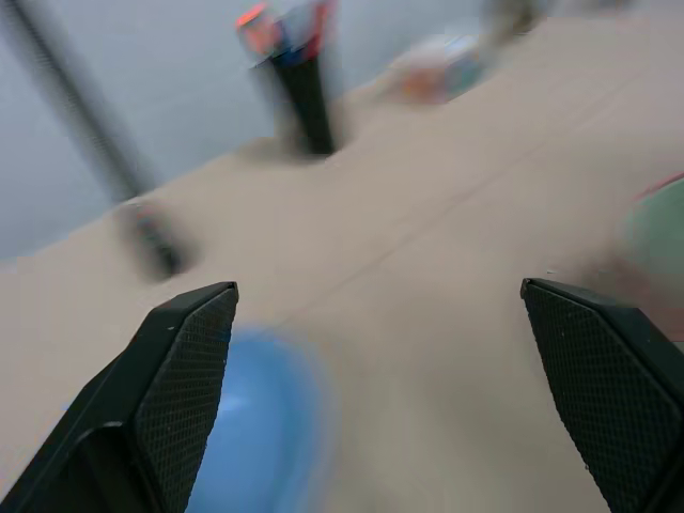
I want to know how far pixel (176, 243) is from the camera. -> About 41.9 centimetres.
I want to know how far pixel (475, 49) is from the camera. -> About 55.9 centimetres.
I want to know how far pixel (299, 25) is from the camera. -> About 49.1 centimetres.
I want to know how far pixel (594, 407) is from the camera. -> About 7.5 centimetres.
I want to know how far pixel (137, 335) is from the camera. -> About 7.0 centimetres.
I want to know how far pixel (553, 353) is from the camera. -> About 9.0 centimetres.
